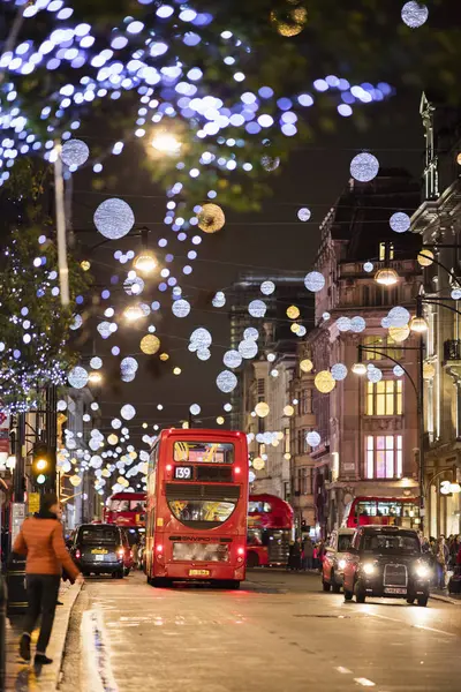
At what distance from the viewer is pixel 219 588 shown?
43906 millimetres

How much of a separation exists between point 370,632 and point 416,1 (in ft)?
60.8

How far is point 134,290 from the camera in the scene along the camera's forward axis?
3531 centimetres

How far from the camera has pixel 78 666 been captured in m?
18.3

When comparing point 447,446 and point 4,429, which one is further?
point 447,446

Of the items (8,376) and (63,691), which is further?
(8,376)

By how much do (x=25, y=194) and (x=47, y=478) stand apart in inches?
603

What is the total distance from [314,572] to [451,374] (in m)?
15.4

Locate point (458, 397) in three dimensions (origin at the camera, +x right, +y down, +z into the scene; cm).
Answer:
(940, 212, 6638)

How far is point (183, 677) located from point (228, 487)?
2360 cm

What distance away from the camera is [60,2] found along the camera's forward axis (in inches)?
399

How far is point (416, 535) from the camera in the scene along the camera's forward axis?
125 feet

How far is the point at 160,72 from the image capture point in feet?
34.2

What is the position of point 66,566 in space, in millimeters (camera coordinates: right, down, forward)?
(-1754, 2357, 17156)

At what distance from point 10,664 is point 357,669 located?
3.92 m

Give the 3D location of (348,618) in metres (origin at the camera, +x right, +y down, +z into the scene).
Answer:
(2.13, 4.90, 28.91)

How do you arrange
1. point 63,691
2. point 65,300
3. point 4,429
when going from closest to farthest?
point 63,691 < point 65,300 < point 4,429

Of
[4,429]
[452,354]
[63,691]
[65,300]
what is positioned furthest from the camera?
[452,354]

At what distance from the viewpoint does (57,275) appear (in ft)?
84.2

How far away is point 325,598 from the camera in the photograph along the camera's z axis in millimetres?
39562

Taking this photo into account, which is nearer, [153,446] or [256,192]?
[256,192]

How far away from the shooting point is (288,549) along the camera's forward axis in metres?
78.7

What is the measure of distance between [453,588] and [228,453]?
7.51m
